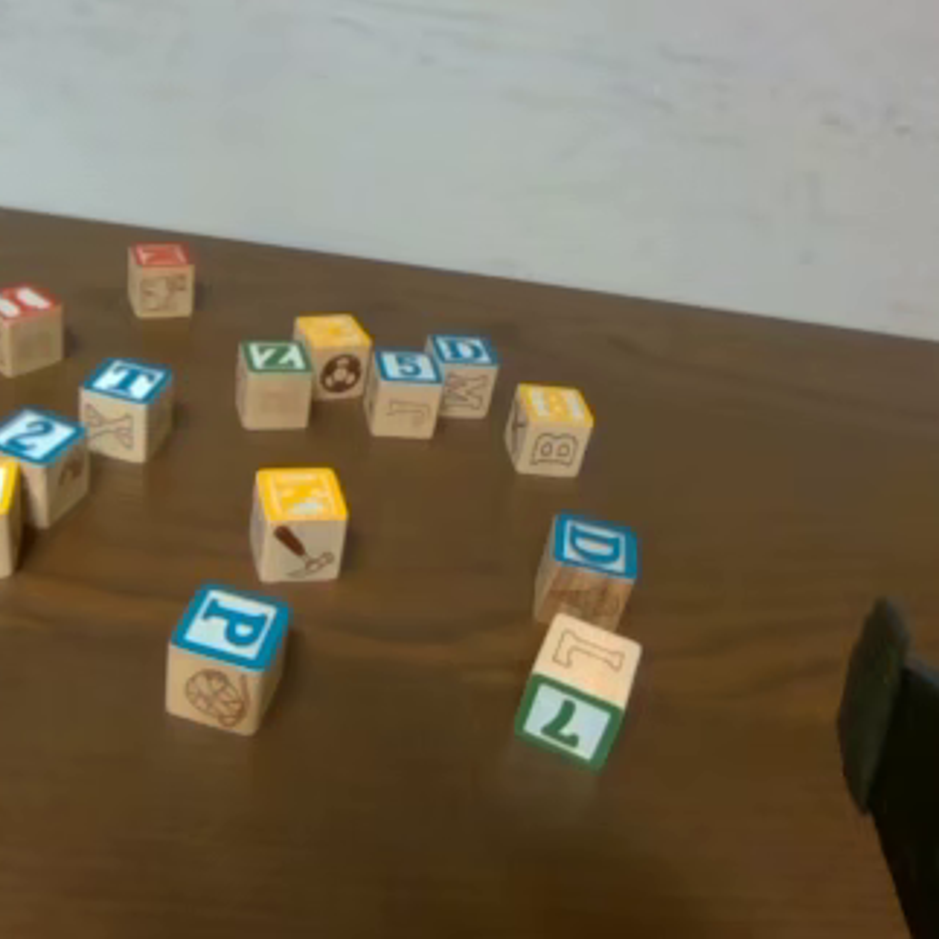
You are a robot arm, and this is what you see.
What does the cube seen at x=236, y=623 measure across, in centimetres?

3.2 cm

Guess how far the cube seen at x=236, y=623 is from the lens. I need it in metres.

0.287 m

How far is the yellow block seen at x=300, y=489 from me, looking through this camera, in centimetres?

34.4 cm

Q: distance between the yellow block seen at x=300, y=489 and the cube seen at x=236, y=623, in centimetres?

6.9 cm

